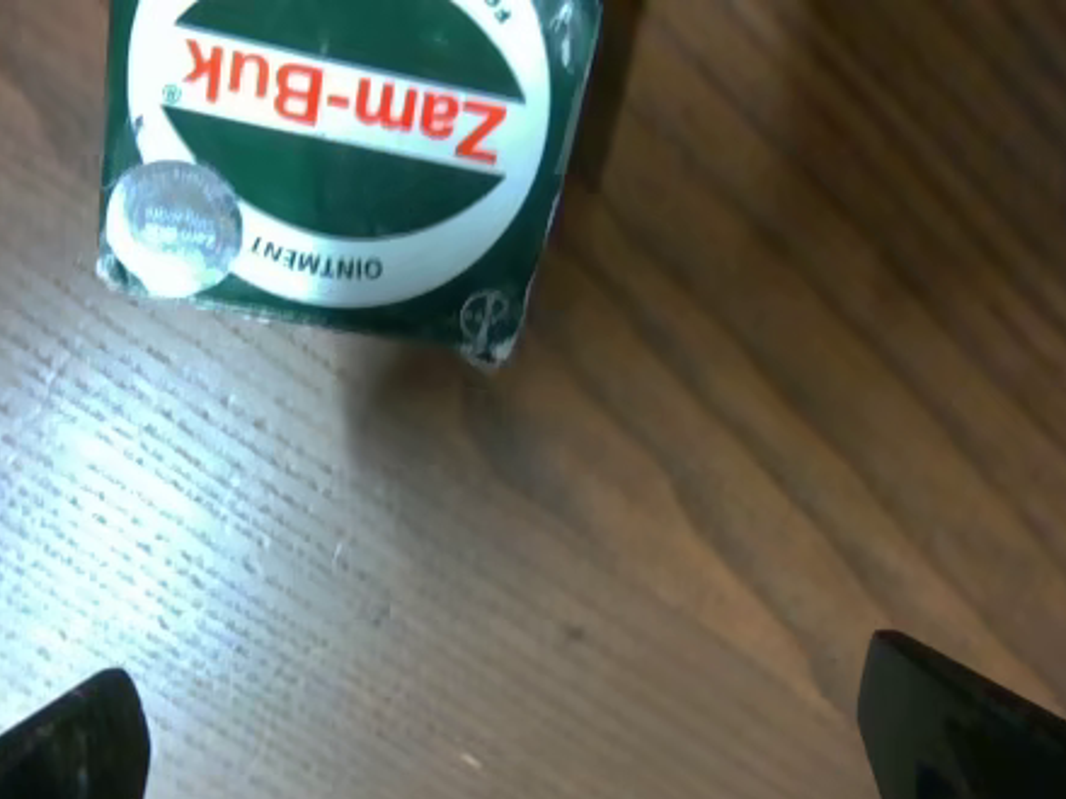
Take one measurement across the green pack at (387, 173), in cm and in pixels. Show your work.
Physical size: about 6.2 cm
Edge pixels: (106, 161), (561, 182)
Size in the image = sqrt((561 - 106)^2 + (182 - 161)^2) = 455 px
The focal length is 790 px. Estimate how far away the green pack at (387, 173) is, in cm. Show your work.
Depth = focal length * physical size / size in the image = 790 * 6.2 / 455 = 10.8 cm
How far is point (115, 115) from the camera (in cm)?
10.4
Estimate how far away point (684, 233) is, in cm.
13.6
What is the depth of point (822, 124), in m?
0.132
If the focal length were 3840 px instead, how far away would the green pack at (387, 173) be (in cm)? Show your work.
Depth = focal length * physical size / size in the image = 3840 * 6.2 / 455 = 52.3 cm
